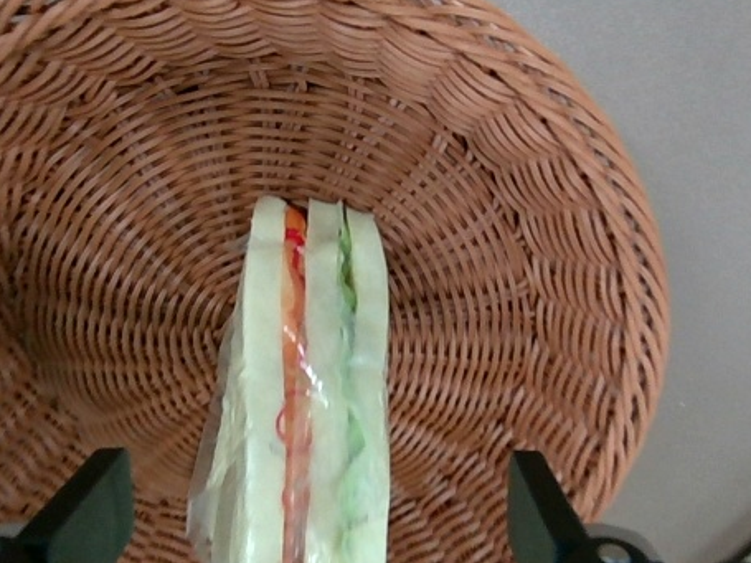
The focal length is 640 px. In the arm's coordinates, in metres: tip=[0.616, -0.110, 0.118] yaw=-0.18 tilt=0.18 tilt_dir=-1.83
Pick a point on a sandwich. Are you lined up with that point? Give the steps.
Sandwich: at (294, 463)
Where the gripper would land: (336, 364)
Error right in the image ≈ -0.013 m
Error up in the image ≈ -0.020 m
Image right, in the arm's axes = (cos(yaw), sin(yaw)) = (cos(-0.18), sin(-0.18)) = (0.984, -0.179)
Image up, in the arm's axes = (-sin(yaw), cos(yaw)) = (0.179, 0.984)
Move = error right · image right + error up · image up = -0.013 · (0.984, -0.179) + (-0.020) · (0.179, 0.984) = (-0.016, -0.017) m
Goal = tip + move = (0.616, -0.110) + (-0.016, -0.017) = (0.600, -0.127) m
Distance to move = √((-0.016)² + (-0.017)²) = 0.023 m
Lined up (within 0.02 m)? 0.023 ≥ 0.02, so no
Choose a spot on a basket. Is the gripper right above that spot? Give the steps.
Basket: at (53, 179)
Where the gripper would land: (336, 364)
Error right in the image ≈ -0.114 m
Error up in the image ≈ 0.048 m
Image right, in the arm's axes = (cos(yaw), sin(yaw)) = (cos(-0.18), sin(-0.18)) = (0.984, -0.179)
Image up, in the arm's axes = (-sin(yaw), cos(yaw)) = (0.179, 0.984)
Move = error right · image right + error up · image up = -0.114 · (0.984, -0.179) + 0.048 · (0.179, 0.984) = (-0.104, 0.068) m
Goal = tip + move = (0.616, -0.110) + (-0.104, 0.068) = (0.512, -0.042) m
Distance to move = √((-0.104)² + 0.068²) = 0.124 m
Lined up (within 0.02 m)? 0.124 ≥ 0.02, so no
